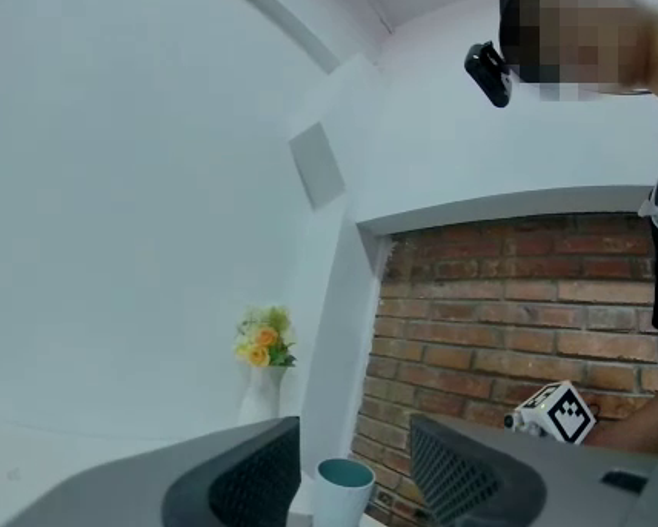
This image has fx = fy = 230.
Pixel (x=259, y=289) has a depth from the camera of 59.6 cm.
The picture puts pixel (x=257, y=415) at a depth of 39.7 cm.
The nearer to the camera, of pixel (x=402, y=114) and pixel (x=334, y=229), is pixel (x=334, y=229).
